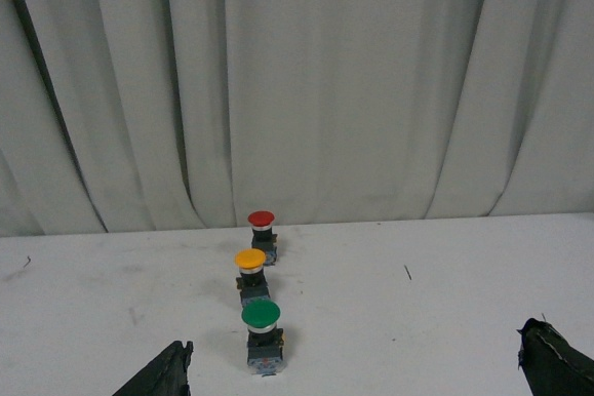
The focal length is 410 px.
| the yellow button at (249, 273) left or right of hand | left |
